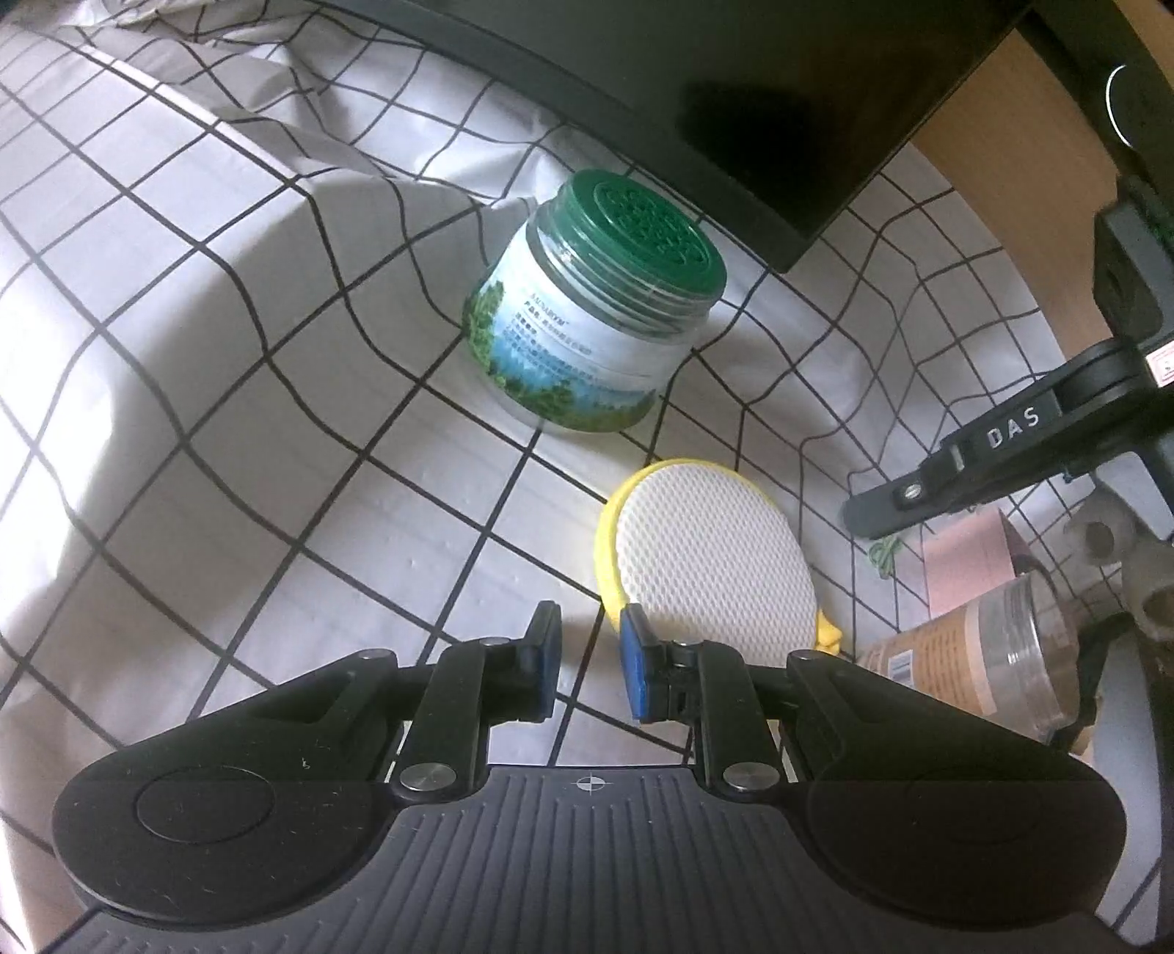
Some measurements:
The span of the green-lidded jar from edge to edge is 7.2cm.
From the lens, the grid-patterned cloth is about 13.1cm away.
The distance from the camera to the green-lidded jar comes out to 16.4cm.
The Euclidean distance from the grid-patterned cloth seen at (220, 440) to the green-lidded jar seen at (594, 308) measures 12.0cm.
